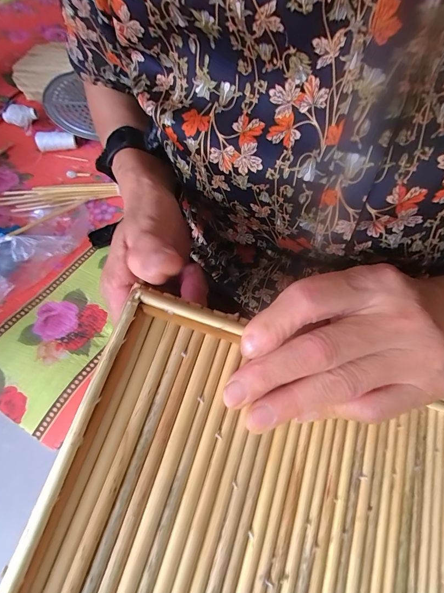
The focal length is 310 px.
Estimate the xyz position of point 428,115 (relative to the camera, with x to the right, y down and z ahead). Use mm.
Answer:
(101, -89, 146)

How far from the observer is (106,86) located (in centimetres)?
31.1

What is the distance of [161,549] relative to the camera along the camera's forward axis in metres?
0.144

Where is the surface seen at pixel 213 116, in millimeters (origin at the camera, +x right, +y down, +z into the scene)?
(-5, -110, 186)

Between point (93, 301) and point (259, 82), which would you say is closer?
point (259, 82)

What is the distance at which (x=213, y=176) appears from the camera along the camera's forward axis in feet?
0.674

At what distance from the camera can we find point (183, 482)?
15.3 centimetres

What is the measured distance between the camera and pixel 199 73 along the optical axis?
0.603 ft

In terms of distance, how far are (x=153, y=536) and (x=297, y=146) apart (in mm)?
213

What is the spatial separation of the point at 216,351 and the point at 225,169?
11.4 cm

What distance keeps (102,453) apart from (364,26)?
0.225 meters

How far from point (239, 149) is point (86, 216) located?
0.741m

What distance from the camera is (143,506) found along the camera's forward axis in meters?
0.146

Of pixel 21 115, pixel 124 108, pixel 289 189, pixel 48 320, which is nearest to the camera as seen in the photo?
pixel 289 189

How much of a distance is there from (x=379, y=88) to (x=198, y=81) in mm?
106

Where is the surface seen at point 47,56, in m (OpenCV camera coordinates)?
(-0.629, -0.869, 1.116)

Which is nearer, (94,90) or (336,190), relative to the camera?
(336,190)

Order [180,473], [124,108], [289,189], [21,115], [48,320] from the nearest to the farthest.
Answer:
[180,473] → [289,189] → [124,108] → [48,320] → [21,115]

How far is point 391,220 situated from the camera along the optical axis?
0.179 meters

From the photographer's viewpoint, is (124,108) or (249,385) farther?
(124,108)

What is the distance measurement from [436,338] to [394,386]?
1.20 inches

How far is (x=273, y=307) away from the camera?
0.508 feet

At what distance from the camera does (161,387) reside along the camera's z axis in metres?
0.158
